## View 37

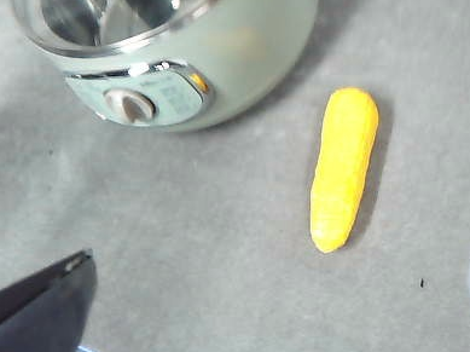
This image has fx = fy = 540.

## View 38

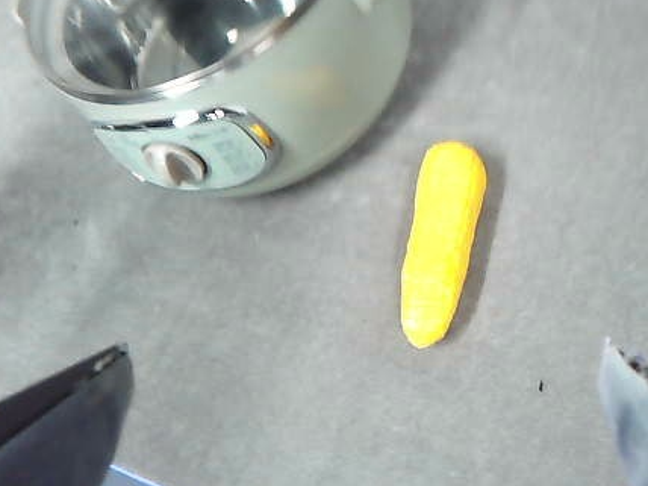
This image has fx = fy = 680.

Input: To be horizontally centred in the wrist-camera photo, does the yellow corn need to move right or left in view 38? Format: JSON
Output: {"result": "left"}
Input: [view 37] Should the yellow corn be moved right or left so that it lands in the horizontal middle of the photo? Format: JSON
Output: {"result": "left"}
